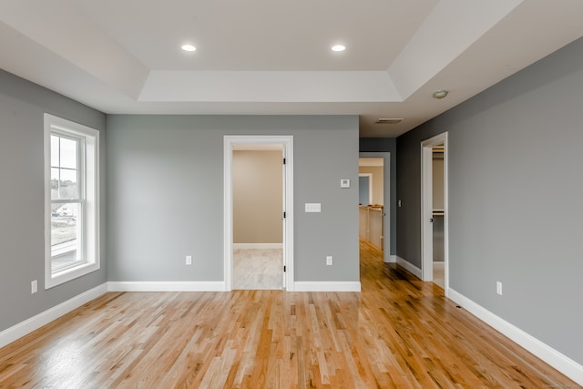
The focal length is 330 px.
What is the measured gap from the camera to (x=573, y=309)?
2387mm

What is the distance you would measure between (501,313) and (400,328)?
0.97 meters

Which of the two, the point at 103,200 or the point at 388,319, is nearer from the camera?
the point at 388,319

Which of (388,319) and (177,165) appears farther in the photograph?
(177,165)

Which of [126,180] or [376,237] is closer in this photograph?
[126,180]

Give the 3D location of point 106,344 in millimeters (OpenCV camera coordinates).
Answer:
(-1654, 1341, 2922)

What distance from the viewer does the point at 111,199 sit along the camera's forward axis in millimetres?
4555

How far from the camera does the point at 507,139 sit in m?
3.12

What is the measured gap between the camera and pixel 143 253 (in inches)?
179

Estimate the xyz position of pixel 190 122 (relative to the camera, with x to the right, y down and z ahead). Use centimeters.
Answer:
(-139, -100, 454)

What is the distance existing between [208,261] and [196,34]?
9.48 feet

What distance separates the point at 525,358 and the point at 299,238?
8.81 ft

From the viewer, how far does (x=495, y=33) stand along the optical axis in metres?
2.18

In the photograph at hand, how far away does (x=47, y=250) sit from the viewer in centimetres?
340

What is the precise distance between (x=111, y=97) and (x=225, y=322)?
2791 mm

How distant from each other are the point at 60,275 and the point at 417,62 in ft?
14.3

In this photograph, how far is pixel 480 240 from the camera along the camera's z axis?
356 centimetres

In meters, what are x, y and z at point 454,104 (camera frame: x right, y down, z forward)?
(1.99, -1.11, 4.02)

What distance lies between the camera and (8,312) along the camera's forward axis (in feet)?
9.65

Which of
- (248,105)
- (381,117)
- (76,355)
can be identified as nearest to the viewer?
(76,355)

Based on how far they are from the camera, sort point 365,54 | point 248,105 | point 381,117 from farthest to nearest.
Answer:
point 381,117 → point 248,105 → point 365,54

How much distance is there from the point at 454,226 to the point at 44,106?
4.82 meters

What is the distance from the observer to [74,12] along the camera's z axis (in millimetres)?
2475
